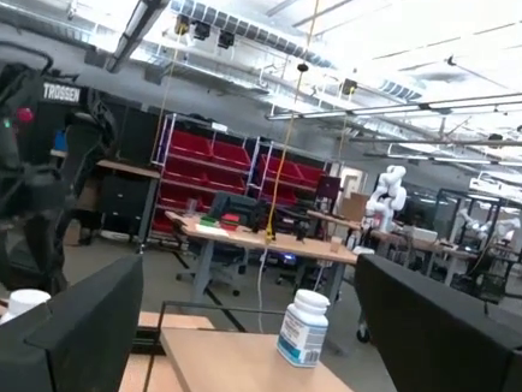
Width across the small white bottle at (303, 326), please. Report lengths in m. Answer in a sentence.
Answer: The span of the small white bottle at (303, 326) from edge to edge is 0.052 meters.
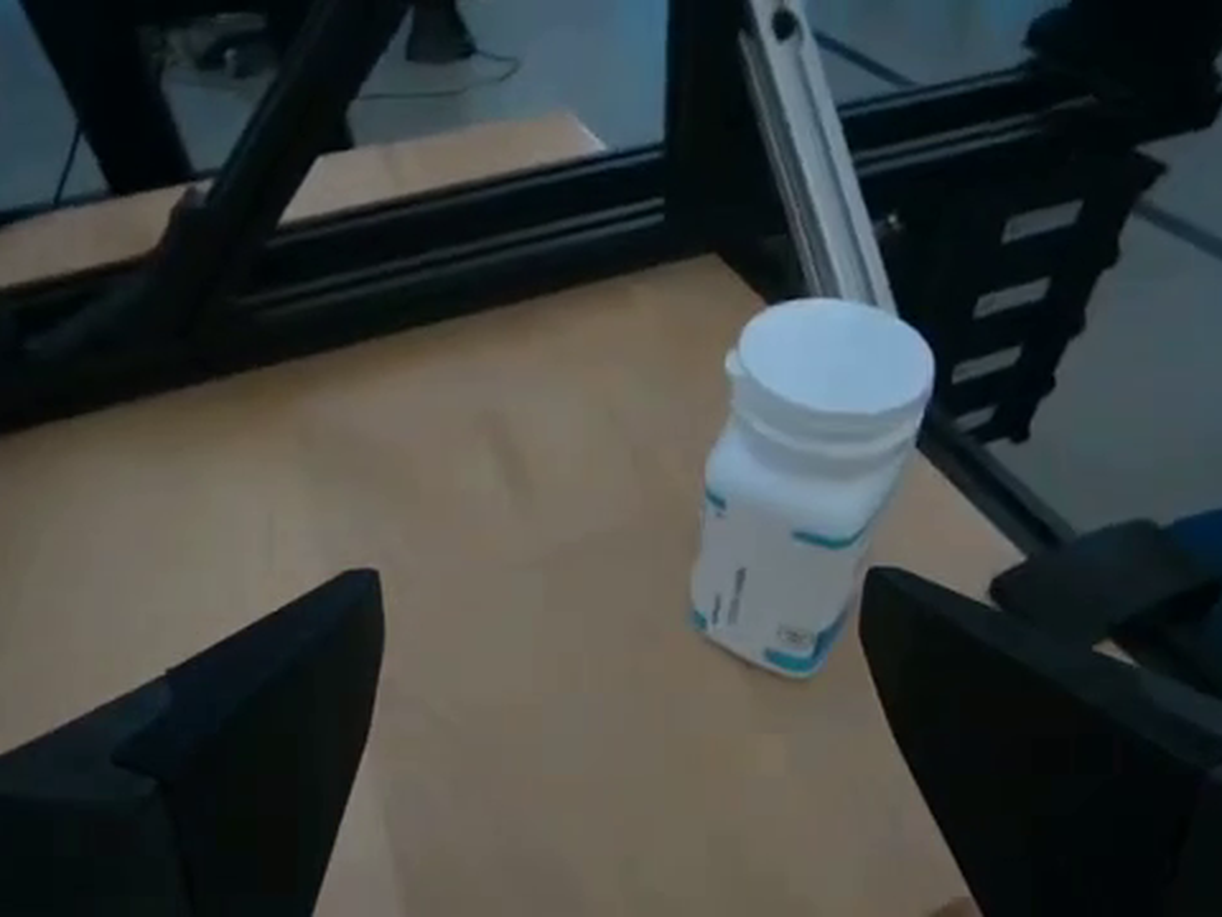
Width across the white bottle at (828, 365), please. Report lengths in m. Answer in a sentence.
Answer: The span of the white bottle at (828, 365) from edge to edge is 0.036 meters.
